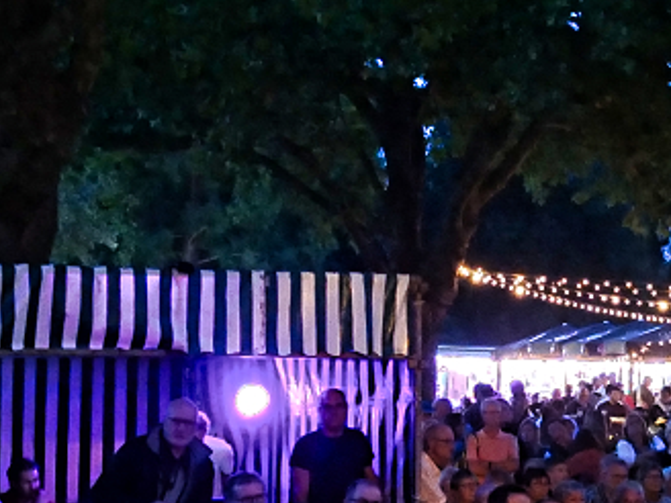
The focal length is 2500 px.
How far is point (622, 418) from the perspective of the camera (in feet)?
84.6

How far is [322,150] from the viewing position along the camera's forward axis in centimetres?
2930

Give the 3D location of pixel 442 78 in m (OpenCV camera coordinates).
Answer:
(1.08, -1.73, 25.03)

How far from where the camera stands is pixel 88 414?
14.7 meters

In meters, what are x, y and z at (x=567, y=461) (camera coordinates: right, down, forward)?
(1.47, 1.33, 15.74)

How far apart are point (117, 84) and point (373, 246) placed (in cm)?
596

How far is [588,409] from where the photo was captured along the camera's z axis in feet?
86.2

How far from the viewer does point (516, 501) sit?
423 inches

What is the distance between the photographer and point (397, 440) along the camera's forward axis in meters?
14.7

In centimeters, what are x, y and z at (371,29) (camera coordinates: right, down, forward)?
(35, -210, 2378)

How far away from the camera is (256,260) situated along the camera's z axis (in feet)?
166

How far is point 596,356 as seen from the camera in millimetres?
37003

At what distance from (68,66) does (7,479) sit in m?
3.04

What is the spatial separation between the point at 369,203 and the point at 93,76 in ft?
48.0

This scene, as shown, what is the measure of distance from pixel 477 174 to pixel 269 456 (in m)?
12.3

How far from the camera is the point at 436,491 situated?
1452 centimetres
